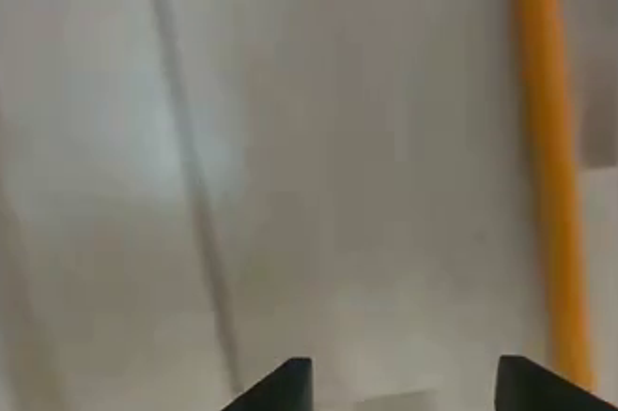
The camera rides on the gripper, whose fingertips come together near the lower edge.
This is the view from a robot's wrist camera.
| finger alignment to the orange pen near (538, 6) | right 0.023m; up 0.065m |
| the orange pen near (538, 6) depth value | 0.116m |
